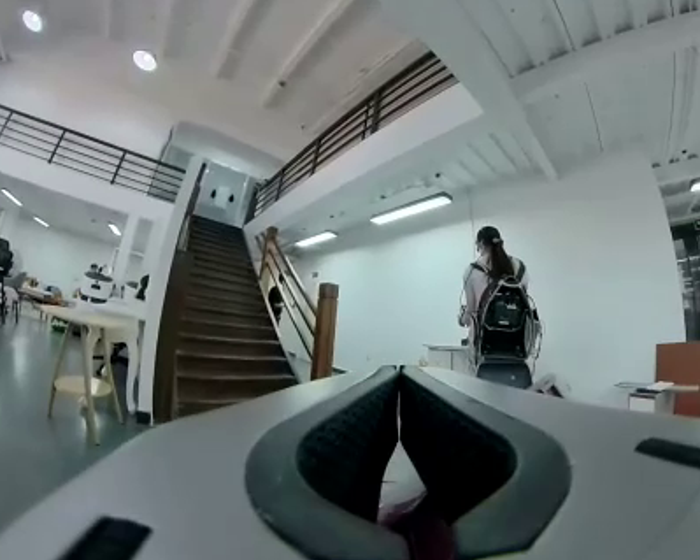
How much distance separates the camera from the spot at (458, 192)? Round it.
3.0 metres

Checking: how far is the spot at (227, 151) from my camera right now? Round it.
6.4 metres

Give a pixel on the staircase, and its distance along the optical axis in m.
(211, 329), 2.9 metres

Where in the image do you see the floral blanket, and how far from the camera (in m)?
I don't see the floral blanket anywhere in the frame.

